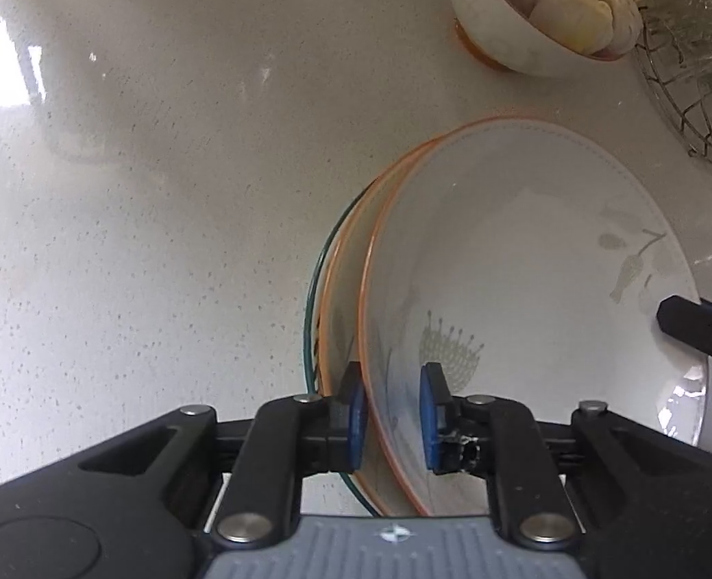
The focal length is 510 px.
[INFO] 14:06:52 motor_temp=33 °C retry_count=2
Input: At what distance from the camera does the bench near [125, 134] appear? Answer in a sentence.
Output: Relative to the camera, the bench near [125, 134] sits at a depth of 19.9 centimetres.
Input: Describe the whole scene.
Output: A stack of plates sits on a pale speckled surface, the top one white with an orange rim and a faint plant design. A black gripper with blue pads reaches in from the bottom, its jaws on either side of the top plate's rim. Part of a white bowl holding pale items and part of a wire basket or rack show at the top right.
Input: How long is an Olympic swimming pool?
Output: 50 metres
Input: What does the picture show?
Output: A black gripper is positioned at the rim of a white plate on top of a stack.
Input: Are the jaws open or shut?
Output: Open
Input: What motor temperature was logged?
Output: 33 °C
Input: What is the distance between the orange-rimmed plate near [536, 265] and the bench near [125, 134], measured point to point? Answer in a sentence.
Output: distance from the orange-rimmed plate near [536, 265] to the bench near [125, 134] is roughly 18.4 centimetres
